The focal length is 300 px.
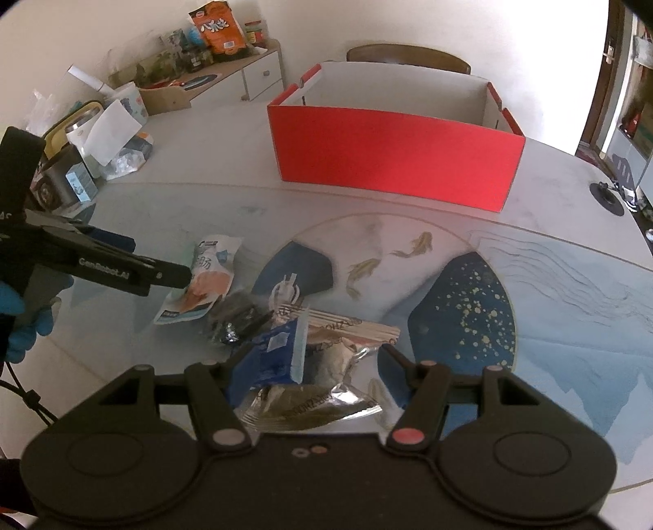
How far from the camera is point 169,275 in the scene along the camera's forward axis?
0.22 meters

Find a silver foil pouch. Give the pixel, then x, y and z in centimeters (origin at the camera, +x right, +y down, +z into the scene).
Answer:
[323,391], at (0.2, 6.9, 17.7)

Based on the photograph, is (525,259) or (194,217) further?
(194,217)

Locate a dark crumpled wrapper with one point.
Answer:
(235, 316)

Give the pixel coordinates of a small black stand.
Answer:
(608,196)

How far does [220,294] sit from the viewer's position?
26.6 cm

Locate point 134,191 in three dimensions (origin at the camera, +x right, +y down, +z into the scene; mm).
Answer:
(-306, -145, 422)

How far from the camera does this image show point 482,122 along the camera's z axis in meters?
0.39

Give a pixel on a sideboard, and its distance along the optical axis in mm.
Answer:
[229,82], 762 mm

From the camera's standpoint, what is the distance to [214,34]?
2.556ft

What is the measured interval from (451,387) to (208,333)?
19.4 centimetres

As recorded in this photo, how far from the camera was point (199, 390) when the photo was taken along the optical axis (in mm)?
73

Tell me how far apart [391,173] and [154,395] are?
0.32 metres

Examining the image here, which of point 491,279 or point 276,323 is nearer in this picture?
point 276,323

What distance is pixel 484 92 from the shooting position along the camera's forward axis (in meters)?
0.36

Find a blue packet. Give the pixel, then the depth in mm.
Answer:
[274,359], 183 mm

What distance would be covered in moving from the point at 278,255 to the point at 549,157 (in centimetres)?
49.9

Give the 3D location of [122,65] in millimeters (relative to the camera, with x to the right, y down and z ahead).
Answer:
(-599, -648, 600)

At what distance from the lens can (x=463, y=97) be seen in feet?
1.24

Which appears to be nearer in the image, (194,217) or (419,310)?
(419,310)

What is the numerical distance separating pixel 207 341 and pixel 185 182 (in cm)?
27.8

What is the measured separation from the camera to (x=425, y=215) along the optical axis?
0.32 m
